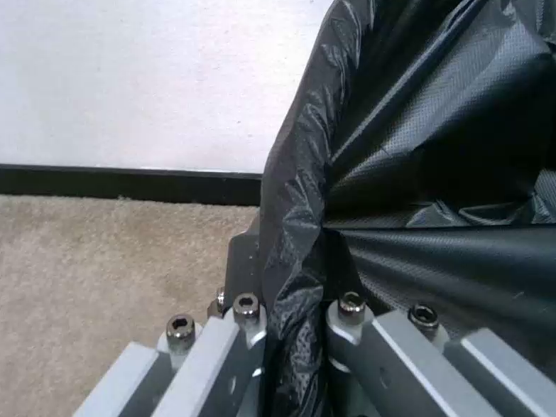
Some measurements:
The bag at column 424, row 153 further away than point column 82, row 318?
No
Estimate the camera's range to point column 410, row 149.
18.5 centimetres
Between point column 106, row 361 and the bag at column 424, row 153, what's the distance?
44.7 centimetres
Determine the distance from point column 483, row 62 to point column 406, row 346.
14.0 centimetres
